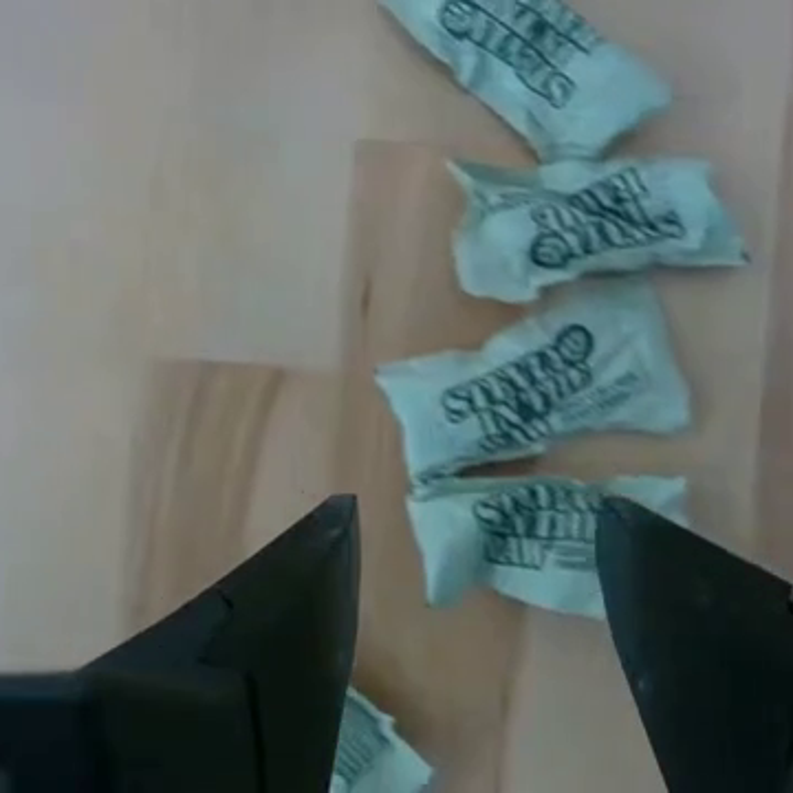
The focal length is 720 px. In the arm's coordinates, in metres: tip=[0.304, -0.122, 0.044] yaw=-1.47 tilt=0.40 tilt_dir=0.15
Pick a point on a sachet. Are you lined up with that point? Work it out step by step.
Sachet: pixel (531, 536)
Spot straight below the gripper: (471, 512)
Offset right in the picture ≈ 0.013 m
Offset up in the picture ≈ -0.004 m
Picture right, in the arm's axes = (cos(yaw), sin(yaw)) = (cos(-1.47), sin(-1.47)) = (0.101, -0.995)
Picture up, in the arm's axes = (-sin(yaw), cos(yaw)) = (0.995, 0.101)
Move = offset right × picture right + offset up × picture up = 0.013 × (0.101, -0.995) + (-0.004) × (0.995, 0.101) = (-0.003, -0.013) m
New position = tip + move = (0.304, -0.122) + (-0.003, -0.013) = (0.301, -0.135) m
Distance to move = √((-0.003)² + (-0.013)²) = 0.013 m
Lined up (within 0.02 m)? 0.013 < 0.02, so yes
